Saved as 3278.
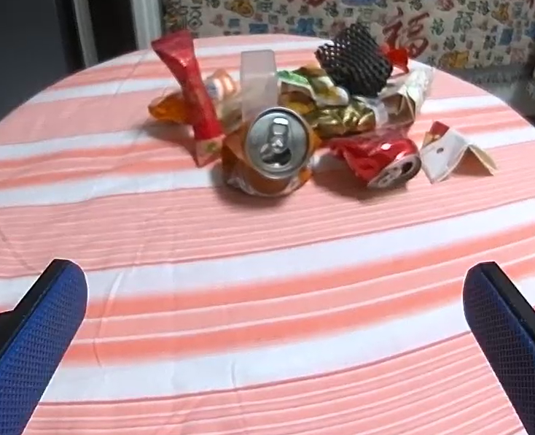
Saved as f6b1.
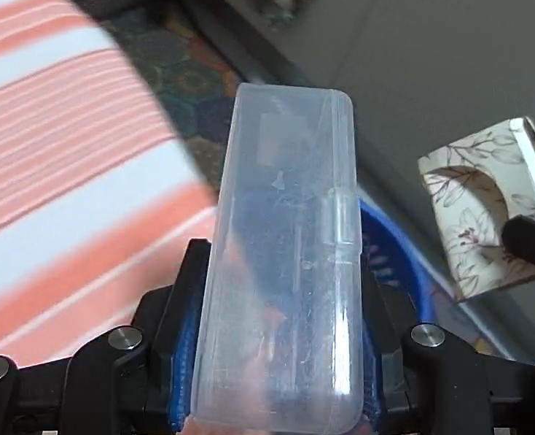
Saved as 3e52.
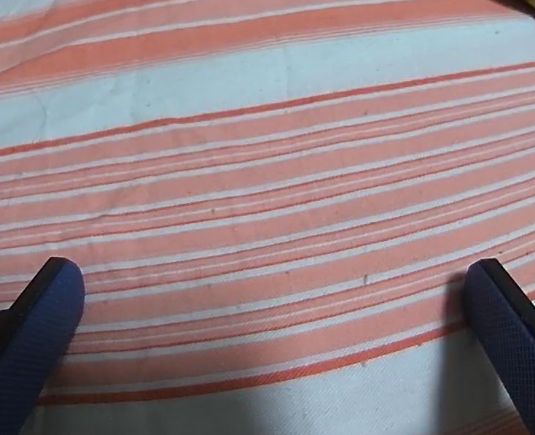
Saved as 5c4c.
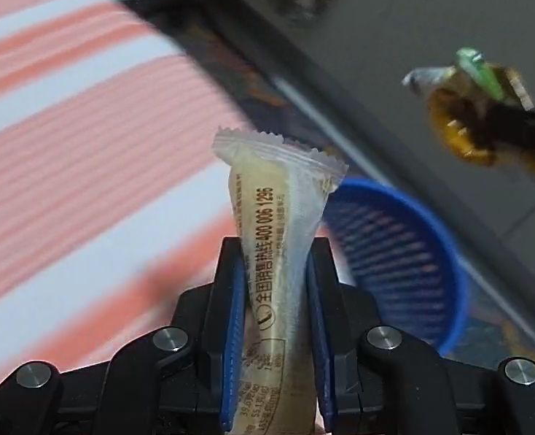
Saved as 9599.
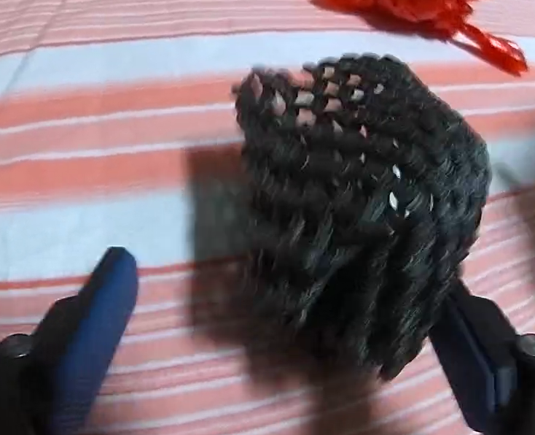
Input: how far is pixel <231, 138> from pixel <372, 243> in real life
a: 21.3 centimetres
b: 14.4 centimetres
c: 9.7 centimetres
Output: c
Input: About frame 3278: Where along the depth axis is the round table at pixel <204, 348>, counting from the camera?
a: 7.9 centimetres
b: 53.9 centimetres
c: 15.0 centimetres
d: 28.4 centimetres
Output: d
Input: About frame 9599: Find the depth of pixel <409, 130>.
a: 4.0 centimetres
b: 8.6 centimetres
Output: b
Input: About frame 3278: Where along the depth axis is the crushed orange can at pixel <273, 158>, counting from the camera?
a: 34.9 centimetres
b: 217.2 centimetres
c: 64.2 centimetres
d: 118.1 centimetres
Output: a
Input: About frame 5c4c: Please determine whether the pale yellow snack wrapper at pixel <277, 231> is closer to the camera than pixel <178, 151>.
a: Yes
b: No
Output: a
